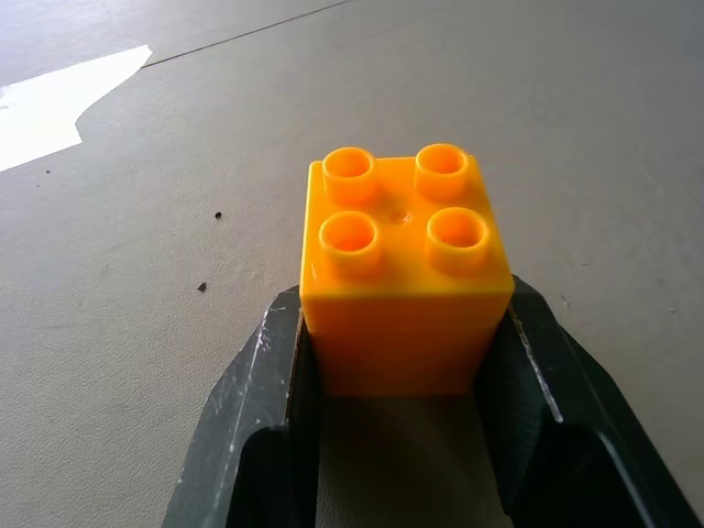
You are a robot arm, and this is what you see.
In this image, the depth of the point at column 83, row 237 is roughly 0.127m.
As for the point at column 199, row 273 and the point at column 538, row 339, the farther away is the point at column 199, row 273.
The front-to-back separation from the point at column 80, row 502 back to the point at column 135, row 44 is 0.133m.
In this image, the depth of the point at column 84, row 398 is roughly 0.093m.
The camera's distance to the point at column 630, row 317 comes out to 0.095m.
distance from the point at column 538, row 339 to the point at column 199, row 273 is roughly 0.083m
